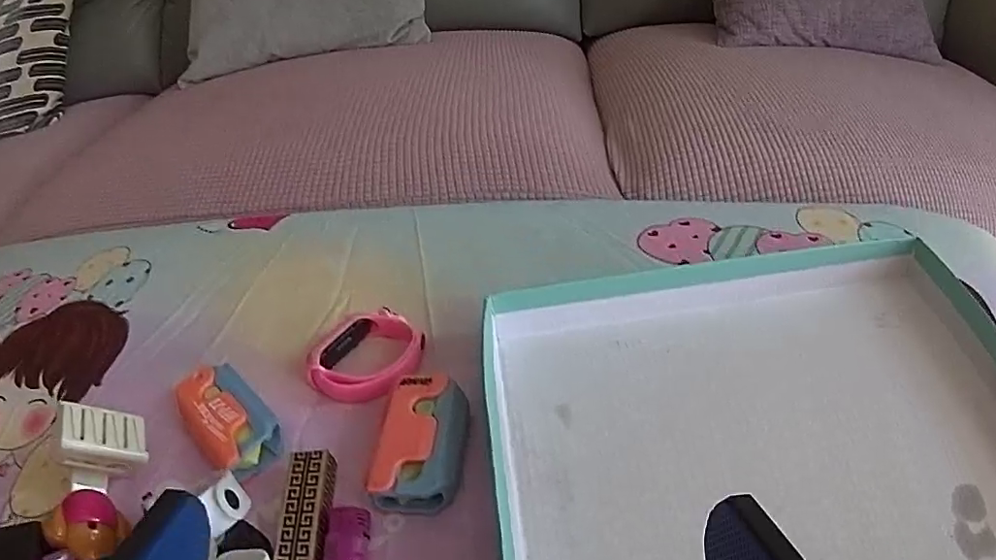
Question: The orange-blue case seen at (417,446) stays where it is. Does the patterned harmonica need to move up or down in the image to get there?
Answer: up

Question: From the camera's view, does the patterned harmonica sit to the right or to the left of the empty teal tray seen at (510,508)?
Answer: left

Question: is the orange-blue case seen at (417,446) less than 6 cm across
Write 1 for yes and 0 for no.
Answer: 1

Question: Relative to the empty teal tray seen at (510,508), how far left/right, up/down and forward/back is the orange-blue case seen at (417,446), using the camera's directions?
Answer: 3.9 cm left; 1.8 cm up; 3.7 cm forward

